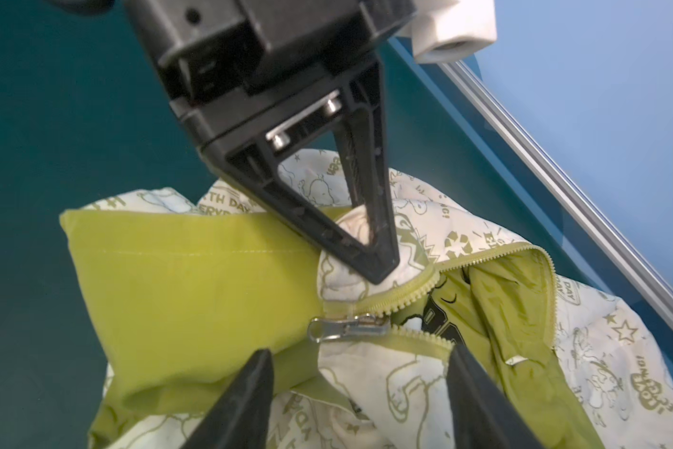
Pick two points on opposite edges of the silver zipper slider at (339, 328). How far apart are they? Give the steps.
True span ≈ 3.5 cm
Opposite edges: (307, 331), (390, 324)
Span in pixels = √((390 - 307)² + (331 - 324)²) = 83 px
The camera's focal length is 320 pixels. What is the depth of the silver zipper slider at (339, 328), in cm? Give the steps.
Distance from the camera = focal length × true span / span in pixels = 320 × 3.5 / 83 = 13.5 cm
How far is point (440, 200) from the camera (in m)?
0.39
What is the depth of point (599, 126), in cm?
49.4
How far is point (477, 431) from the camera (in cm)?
6.6
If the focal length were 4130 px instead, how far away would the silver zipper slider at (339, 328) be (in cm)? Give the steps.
Distance from the camera = focal length × true span / span in pixels = 4130 × 3.5 / 83 = 174.2 cm
